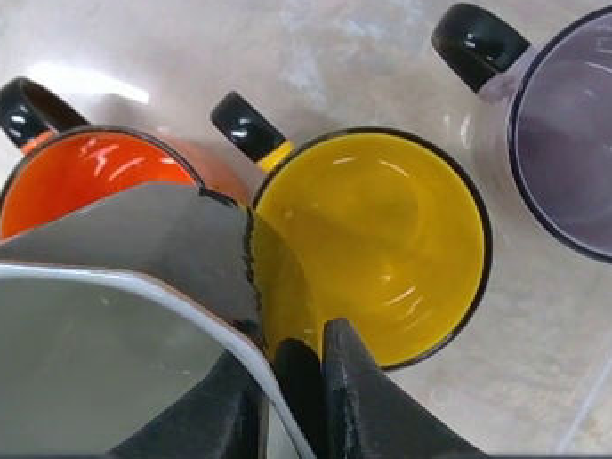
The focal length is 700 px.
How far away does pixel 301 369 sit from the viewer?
125 mm

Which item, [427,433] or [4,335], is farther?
[4,335]

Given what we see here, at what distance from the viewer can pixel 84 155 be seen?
0.863ft

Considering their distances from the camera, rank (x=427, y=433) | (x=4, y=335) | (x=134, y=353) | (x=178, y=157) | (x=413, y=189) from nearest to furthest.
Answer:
(x=427, y=433), (x=4, y=335), (x=134, y=353), (x=178, y=157), (x=413, y=189)

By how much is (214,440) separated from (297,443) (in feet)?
0.10

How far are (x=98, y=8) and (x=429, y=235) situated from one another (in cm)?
18.9

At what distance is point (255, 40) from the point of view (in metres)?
0.33

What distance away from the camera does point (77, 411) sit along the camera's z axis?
0.524 feet

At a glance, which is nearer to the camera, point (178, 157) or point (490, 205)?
point (178, 157)

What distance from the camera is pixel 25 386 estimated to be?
5.85 inches

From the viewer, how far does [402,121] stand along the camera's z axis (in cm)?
32.9

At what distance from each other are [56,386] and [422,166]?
0.512 feet

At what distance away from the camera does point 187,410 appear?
0.09m

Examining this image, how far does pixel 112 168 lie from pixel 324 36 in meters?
0.12

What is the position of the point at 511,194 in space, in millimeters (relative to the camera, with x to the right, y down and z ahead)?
(74, -12, 254)

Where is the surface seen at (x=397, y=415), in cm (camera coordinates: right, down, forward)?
(1.2, 2.5, 9.1)

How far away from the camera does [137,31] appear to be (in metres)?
0.33

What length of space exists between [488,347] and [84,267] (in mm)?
267

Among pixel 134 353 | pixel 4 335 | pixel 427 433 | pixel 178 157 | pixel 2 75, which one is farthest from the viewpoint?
pixel 2 75

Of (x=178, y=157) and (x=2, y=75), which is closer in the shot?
(x=178, y=157)

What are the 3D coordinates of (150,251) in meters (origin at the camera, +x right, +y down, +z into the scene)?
(-0.028, 0.004, 0.124)

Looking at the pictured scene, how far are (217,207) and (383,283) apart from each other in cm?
14.8

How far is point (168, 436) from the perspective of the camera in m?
0.08
